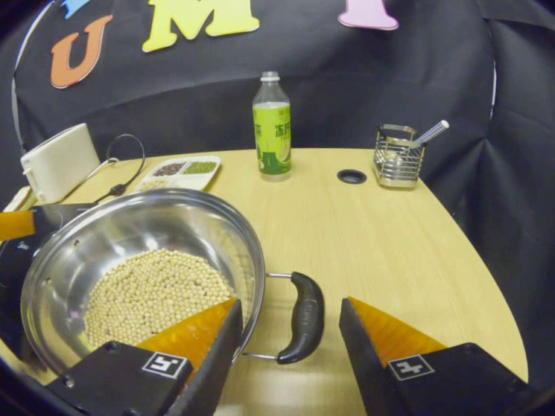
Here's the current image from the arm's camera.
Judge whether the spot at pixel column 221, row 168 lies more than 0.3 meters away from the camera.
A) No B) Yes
B

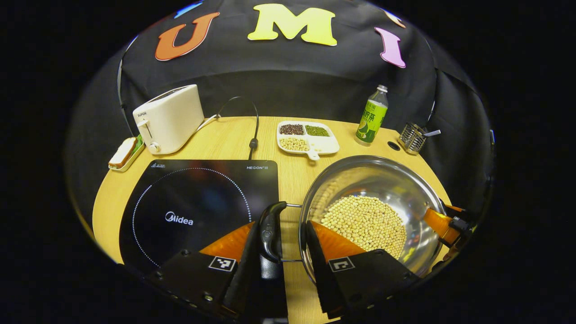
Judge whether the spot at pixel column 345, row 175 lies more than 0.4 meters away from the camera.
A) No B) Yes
A

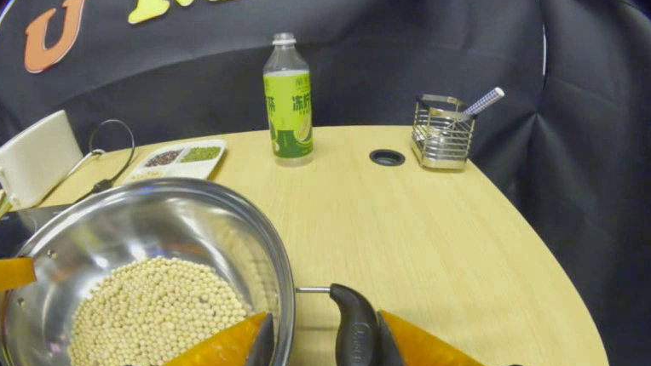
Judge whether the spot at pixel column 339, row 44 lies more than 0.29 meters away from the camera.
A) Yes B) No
A

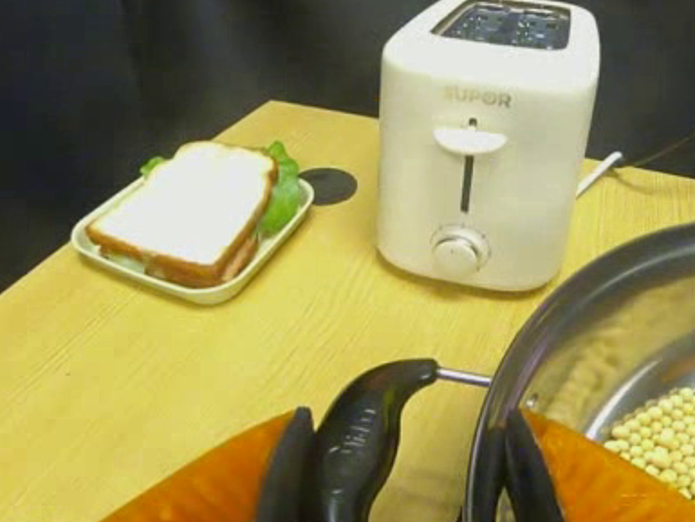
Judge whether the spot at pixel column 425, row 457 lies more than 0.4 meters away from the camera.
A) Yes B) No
B

